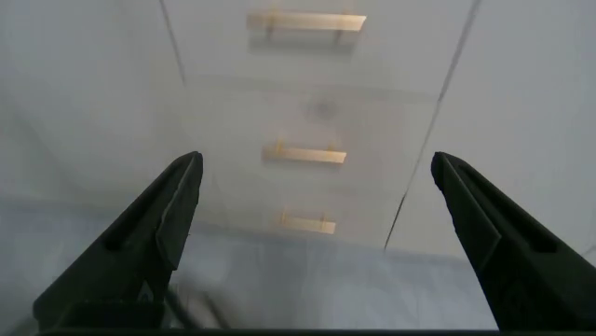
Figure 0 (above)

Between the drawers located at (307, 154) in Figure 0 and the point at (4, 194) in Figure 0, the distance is ninety-five centimetres.
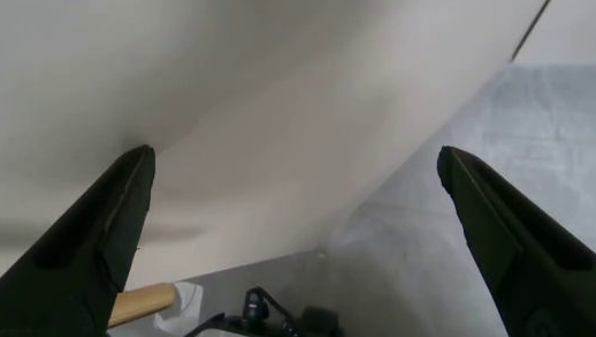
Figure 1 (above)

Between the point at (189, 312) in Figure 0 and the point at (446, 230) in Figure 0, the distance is sixty-seven centimetres.
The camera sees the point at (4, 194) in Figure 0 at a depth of eighty-eight centimetres.
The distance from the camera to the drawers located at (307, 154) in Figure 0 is fifty-six centimetres.
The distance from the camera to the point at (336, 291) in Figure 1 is seventy-two centimetres.
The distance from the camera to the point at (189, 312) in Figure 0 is seventy-eight centimetres.
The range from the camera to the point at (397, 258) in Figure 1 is sixty-nine centimetres.
